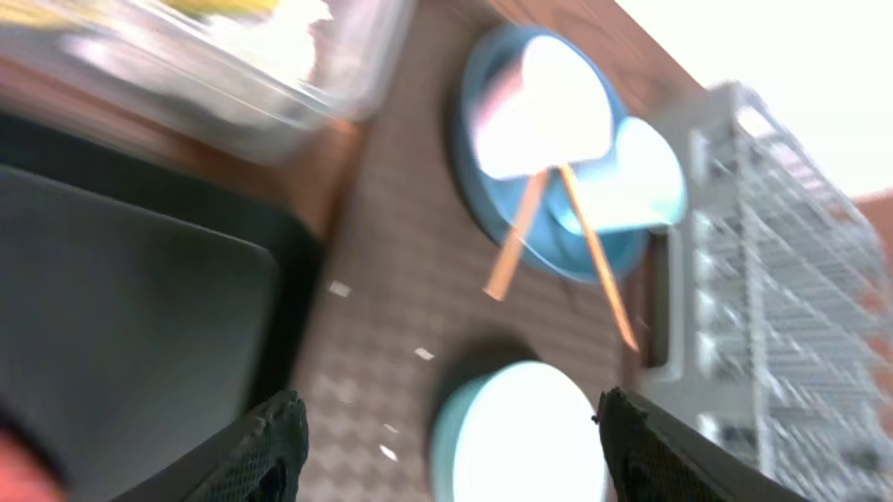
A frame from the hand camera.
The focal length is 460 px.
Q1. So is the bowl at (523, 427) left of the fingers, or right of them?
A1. The answer is right.

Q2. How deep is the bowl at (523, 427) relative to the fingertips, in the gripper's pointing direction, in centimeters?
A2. 15.5 centimeters ahead.

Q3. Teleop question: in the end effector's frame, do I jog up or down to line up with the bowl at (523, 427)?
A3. Move down.

